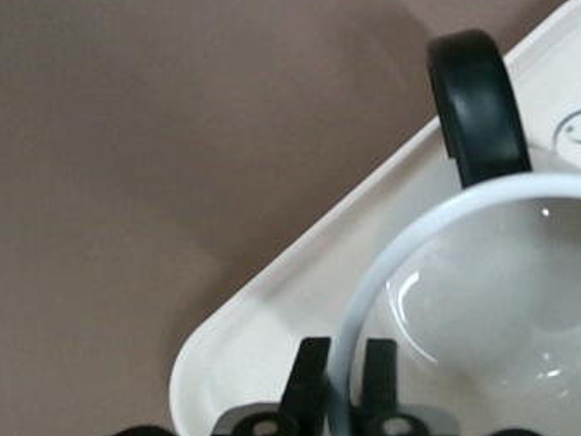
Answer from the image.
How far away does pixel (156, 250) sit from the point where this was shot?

23.8 cm

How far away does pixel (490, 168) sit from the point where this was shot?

13.6 cm

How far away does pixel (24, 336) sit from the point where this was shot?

25.4 cm

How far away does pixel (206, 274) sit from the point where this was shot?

23.7 cm

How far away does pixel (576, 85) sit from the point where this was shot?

19.8 cm

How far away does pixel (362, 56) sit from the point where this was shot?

21.1 cm

